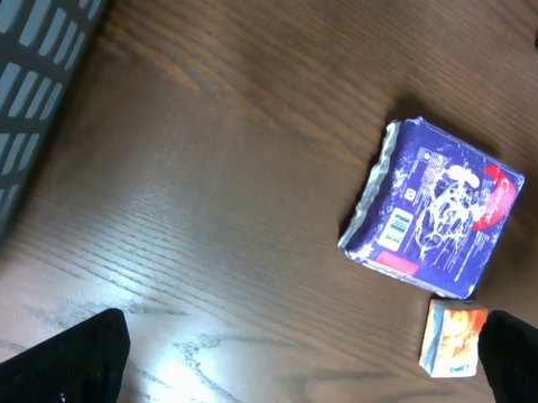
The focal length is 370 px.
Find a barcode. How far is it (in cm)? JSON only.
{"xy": [395, 231], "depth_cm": 29.6}
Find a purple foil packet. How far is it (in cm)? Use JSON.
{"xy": [442, 190], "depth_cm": 30.0}
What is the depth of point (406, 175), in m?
0.292
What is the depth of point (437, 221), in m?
0.303
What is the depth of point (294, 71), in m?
0.315
